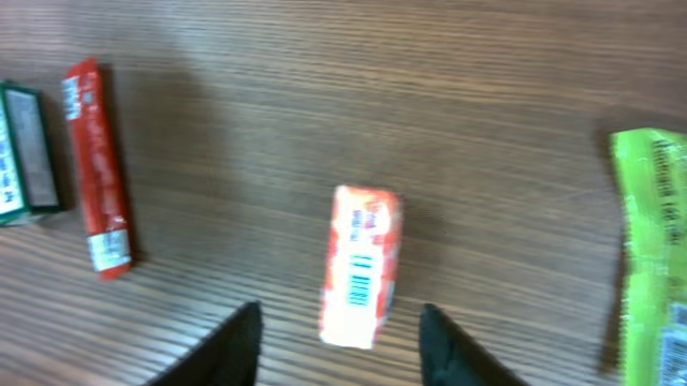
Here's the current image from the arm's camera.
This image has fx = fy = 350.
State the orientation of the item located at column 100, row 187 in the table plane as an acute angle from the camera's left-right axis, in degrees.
79 degrees

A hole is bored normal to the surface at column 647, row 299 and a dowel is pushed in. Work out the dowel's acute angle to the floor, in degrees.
53 degrees

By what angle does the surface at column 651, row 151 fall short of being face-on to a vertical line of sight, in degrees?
45 degrees

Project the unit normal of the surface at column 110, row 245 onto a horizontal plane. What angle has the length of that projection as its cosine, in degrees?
83 degrees

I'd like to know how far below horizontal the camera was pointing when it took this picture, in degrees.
79 degrees

